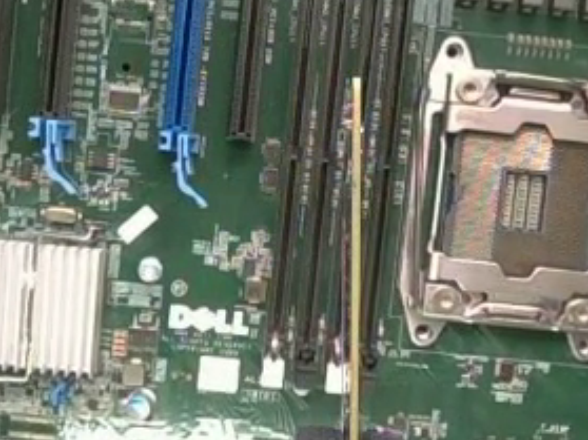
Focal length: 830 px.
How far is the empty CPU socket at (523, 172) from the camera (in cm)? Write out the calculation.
Real size ~ 8.4 cm
Opposite edges: (509, 325), (532, 75)
Size in pixels = sqrt((532 - 509)**2 + (325 - 75)**2) = 251 px
Depth = focal length * real size / size in pixels = 830 * 8.4 / 251 = 27.8 cm
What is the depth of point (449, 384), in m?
0.283
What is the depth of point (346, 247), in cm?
27.6
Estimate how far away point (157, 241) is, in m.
0.276
